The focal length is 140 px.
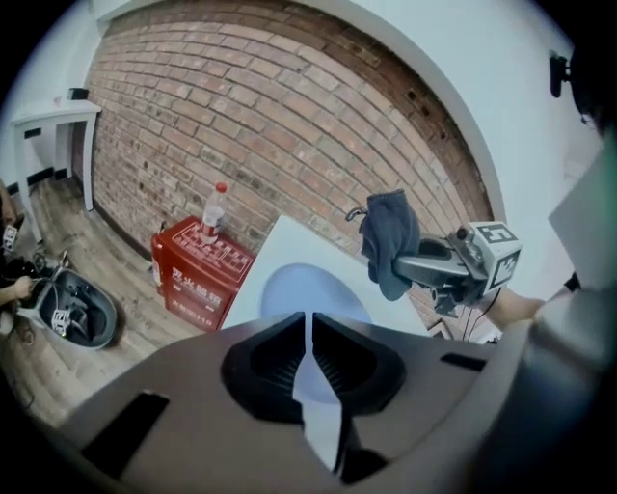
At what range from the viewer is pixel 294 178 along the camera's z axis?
46.8 cm

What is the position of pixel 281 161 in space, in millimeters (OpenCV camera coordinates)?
(-87, -272, 439)

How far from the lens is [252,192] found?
0.49m

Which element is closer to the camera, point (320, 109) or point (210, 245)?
point (320, 109)

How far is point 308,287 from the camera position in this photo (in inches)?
11.33

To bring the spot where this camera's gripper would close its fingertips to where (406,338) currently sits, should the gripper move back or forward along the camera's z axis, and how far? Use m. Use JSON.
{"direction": "back", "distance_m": 0.058}

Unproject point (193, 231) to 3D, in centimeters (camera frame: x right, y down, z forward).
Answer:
(-43.8, -4.8, 46.9)

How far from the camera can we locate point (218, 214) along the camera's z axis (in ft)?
1.38

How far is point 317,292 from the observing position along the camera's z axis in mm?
292

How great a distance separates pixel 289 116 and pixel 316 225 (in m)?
0.39

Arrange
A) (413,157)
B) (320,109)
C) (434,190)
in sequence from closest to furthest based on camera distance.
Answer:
(320,109), (413,157), (434,190)

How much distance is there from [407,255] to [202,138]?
675mm

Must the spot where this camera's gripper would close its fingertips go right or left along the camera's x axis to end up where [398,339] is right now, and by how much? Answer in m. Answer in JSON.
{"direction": "right", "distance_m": 0.033}

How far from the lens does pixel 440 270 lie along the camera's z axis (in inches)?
5.46

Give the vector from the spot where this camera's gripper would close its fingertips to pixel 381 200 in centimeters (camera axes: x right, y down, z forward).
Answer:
(7.9, -10.6, 5.0)

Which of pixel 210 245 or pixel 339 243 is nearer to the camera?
pixel 210 245

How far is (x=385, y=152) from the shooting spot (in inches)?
16.31

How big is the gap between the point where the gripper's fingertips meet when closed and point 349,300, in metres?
0.24

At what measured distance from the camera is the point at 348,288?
1.090ft

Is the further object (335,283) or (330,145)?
(330,145)

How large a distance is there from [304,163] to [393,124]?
0.34m

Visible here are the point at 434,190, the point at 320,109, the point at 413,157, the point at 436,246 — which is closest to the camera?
the point at 436,246

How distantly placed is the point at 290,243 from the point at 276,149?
1.028 feet

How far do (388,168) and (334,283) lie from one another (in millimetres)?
434

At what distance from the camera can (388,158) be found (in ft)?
1.39

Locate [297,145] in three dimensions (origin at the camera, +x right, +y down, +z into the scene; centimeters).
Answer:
(-3.5, -31.7, 41.4)

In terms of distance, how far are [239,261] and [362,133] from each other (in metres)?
0.62
